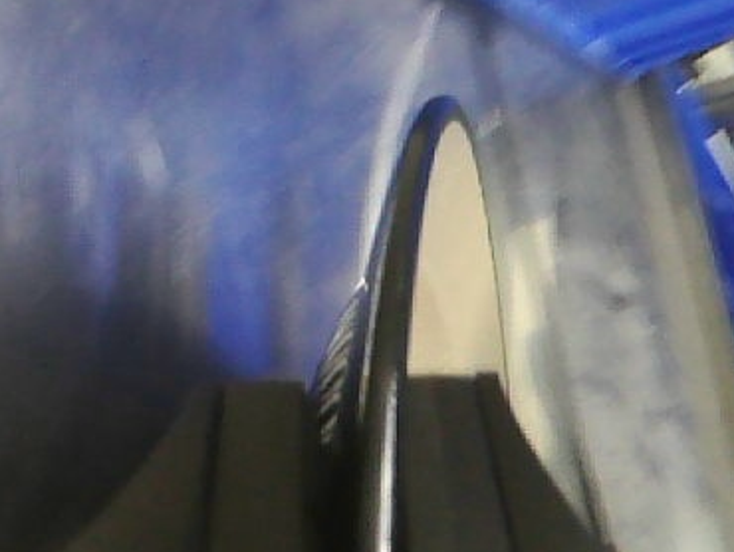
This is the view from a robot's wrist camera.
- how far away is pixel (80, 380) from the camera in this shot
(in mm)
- 211 mm.
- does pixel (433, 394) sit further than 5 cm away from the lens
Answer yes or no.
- Yes.
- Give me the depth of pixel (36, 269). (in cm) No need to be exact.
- 21 cm.
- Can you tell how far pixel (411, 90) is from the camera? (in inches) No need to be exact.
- 16 in.
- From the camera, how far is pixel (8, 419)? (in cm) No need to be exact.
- 19 cm.
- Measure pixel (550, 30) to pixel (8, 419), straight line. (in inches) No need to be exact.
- 17 in.
